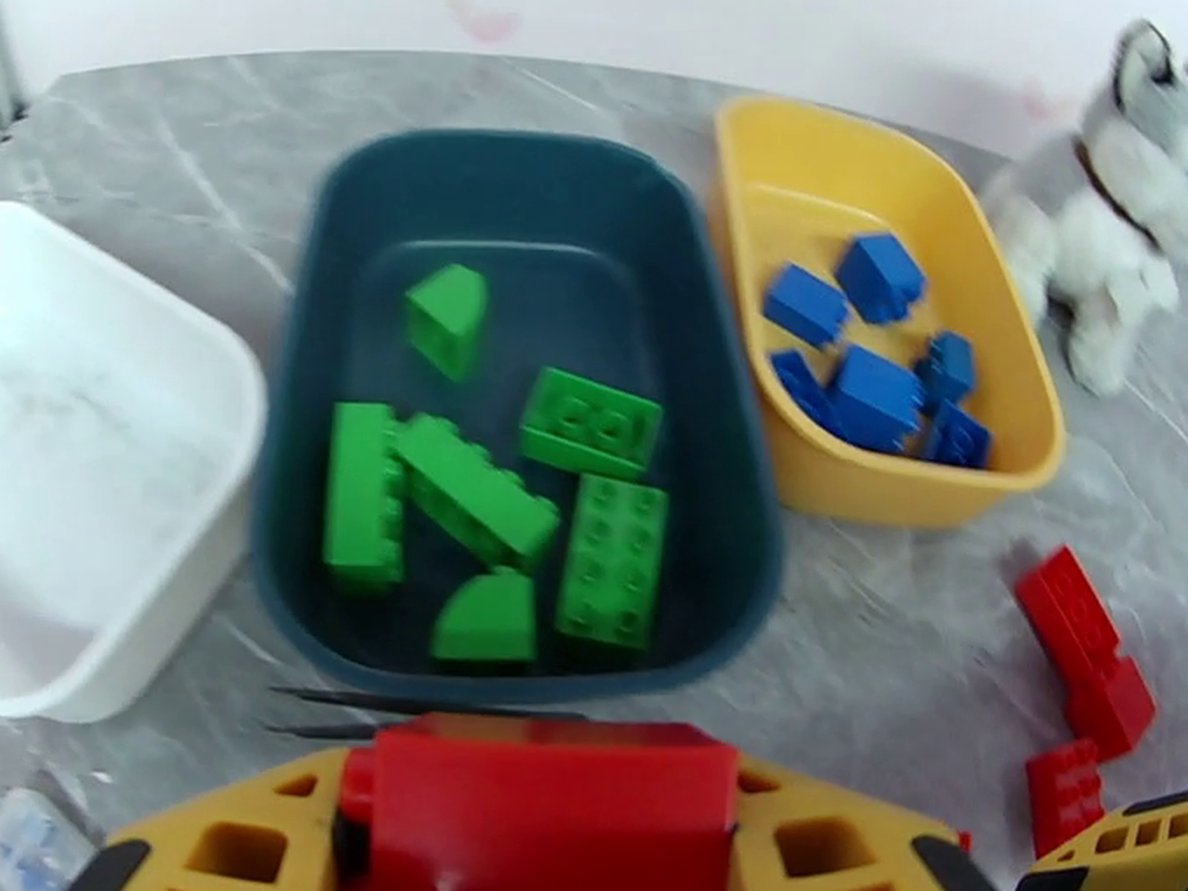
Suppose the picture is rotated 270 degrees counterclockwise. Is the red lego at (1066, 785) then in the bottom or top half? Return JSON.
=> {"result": "bottom"}
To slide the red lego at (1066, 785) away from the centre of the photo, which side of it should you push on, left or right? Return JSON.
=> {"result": "left"}
